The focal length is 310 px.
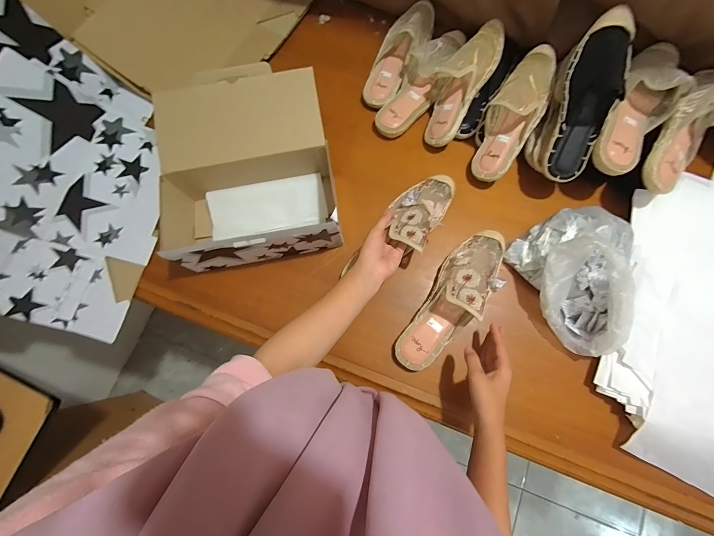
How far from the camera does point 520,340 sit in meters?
0.527

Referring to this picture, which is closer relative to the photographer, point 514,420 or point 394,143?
point 514,420

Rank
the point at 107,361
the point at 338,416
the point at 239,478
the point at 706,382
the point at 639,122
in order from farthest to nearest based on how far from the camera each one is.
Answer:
the point at 107,361
the point at 639,122
the point at 706,382
the point at 338,416
the point at 239,478

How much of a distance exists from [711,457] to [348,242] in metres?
0.633

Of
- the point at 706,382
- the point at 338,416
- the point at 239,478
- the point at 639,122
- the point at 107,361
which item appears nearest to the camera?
the point at 239,478

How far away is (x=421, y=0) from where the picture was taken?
0.671 metres

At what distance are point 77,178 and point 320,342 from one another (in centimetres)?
62.4

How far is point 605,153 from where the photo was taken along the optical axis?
19.81 inches

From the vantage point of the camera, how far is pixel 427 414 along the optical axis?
0.510 m

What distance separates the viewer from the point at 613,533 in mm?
1095

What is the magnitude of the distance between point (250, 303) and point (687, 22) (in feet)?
2.785

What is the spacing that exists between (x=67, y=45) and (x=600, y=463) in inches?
47.47

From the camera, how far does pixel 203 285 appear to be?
58.6 centimetres

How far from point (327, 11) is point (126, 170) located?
577 millimetres

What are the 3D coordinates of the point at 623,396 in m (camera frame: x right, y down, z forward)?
(0.401, 0.193, 0.467)

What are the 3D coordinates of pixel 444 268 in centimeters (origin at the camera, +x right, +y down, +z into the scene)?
(15.3, 0.0, 54.1)

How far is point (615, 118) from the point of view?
1.680 ft

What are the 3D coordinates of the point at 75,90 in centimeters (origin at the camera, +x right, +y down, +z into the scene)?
(-56.9, -35.8, 62.6)

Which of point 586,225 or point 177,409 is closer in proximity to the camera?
point 177,409

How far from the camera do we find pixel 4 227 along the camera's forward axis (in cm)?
55.6

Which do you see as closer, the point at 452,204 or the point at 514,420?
the point at 514,420

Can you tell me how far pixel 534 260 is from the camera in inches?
20.57

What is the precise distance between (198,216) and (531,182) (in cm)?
67.4
